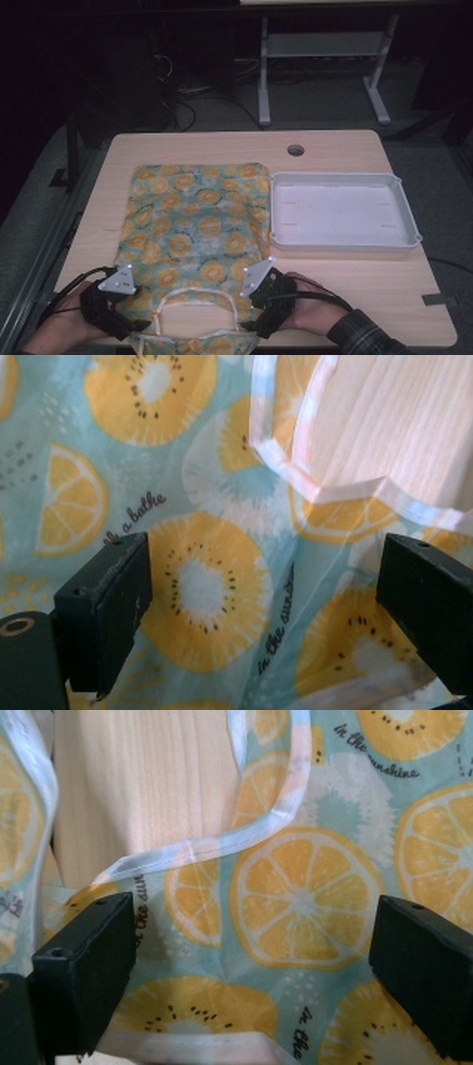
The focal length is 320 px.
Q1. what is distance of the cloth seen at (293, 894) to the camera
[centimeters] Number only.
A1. 10.5

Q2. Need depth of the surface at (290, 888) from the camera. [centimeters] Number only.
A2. 10.6

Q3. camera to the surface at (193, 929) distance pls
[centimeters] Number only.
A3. 9.8

